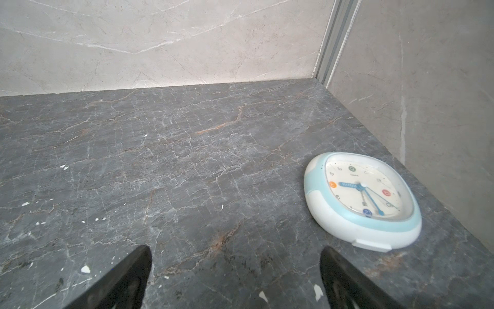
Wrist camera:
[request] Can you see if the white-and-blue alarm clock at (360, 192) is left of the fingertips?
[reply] No.
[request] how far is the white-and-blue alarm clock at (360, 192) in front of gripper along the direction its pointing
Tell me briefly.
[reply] Roughly 7.7 cm.
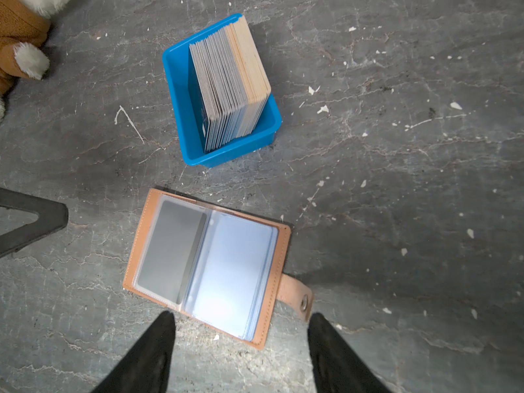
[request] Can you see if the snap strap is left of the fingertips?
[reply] No.
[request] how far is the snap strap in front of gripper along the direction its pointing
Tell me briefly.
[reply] Roughly 7.1 cm.
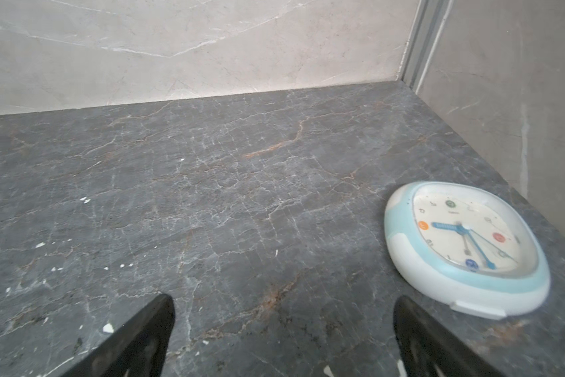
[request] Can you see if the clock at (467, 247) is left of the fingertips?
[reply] No.
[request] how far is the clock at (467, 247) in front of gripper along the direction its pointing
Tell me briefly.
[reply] Roughly 6.1 cm.
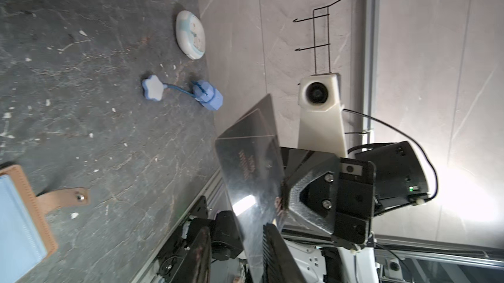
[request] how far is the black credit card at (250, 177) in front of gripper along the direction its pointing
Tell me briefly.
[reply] Roughly 1.4 cm.
